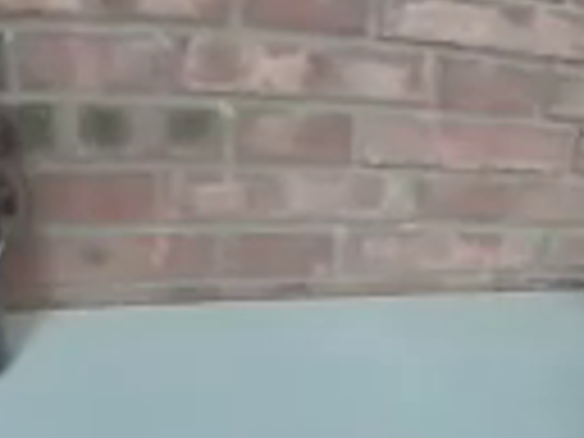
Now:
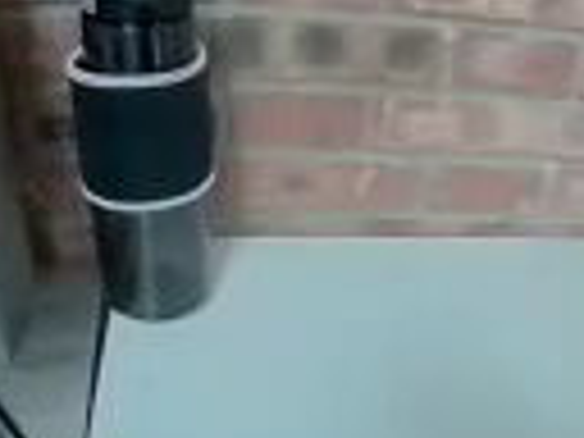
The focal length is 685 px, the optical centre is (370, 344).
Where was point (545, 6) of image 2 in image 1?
[316, 81]
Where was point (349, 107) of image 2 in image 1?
[138, 182]
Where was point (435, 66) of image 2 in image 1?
[217, 141]
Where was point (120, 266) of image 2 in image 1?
out of view
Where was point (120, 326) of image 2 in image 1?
out of view
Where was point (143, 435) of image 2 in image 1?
out of view
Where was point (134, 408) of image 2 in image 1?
out of view
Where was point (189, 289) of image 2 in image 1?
out of view
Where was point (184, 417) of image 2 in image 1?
out of view
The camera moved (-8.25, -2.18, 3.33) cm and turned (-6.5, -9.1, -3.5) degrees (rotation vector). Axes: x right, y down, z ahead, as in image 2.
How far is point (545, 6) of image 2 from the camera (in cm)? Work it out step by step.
Same point in image 1: (316, 81)
Lens distortion: too large to triangulate
Depth ≈ 51.6 cm
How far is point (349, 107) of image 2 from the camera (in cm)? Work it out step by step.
Same point in image 1: (138, 182)
Lens distortion: too large to triangulate
Depth ≈ 54.7 cm
